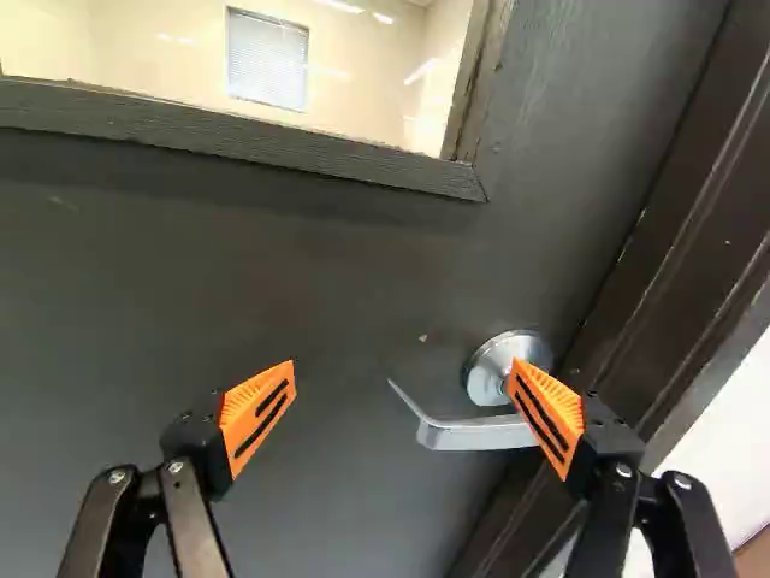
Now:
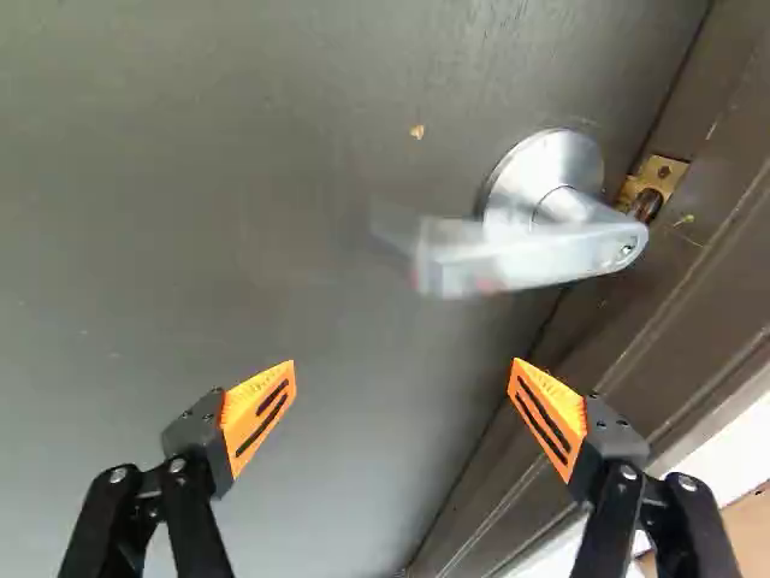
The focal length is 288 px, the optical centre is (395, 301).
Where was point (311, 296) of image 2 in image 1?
[345, 414]
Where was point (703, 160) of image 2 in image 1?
[582, 338]
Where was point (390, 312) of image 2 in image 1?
[393, 421]
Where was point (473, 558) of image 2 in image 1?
out of view
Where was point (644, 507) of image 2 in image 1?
on the gripper
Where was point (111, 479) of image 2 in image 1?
on the gripper
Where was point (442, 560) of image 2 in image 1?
out of view
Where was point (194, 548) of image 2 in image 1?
on the gripper
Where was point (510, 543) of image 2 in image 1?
out of view
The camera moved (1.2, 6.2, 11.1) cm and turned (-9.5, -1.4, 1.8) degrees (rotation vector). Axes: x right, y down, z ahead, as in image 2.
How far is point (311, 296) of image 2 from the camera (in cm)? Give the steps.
In image 1: (345, 414)
Lens distortion: small
With the camera's turn undone = (345, 414) rotated by (9.5, 1.4, -1.8) degrees = (357, 363)
Shift in y = 363 − 296 = 67 px
Pixels from centre = 363 − 301 = 62 px
Depth = (focal length × move down − pixels from centre × move ahead) ÷ shift = (288 × 6.2 − 62 × 11.1) ÷ 67 = (1785.6 − 688.2) ÷ 67 = 1097.4 ÷ 67 = 16.4 cm
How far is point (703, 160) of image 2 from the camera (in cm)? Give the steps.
In image 1: (582, 338)
Lens distortion: too large to triangulate
Estimated depth ≈ 15.2 cm
